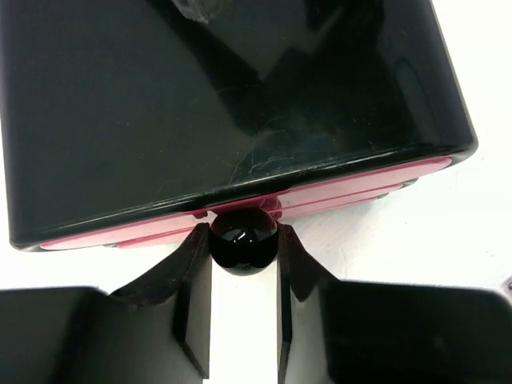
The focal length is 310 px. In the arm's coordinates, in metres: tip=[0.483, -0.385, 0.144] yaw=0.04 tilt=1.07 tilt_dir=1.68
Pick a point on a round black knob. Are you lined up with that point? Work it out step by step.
Round black knob: pixel (242, 234)
Spot straight below the gripper: (245, 230)
Gap right in the picture ~ 0.003 m
Gap up in the picture ~ -0.003 m
Picture right, in the arm's axes = (cos(yaw), sin(yaw)) = (cos(0.04), sin(0.04)) = (0.999, 0.040)
Picture up, in the arm's axes = (-sin(yaw), cos(yaw)) = (-0.040, 0.999)
Move = gap right * picture right + gap up * picture up = 0.003 * (0.999, 0.040) + (-0.003) * (-0.040, 0.999) = (0.003, -0.003) m
Target = tip + move = (0.483, -0.385) + (0.003, -0.003) = (0.486, -0.388) m
Distance to move = sqrt(0.003**2 + (-0.003)**2) = 0.004 m
Lined up (within 0.02 m)? 0.004 < 0.02, so yes
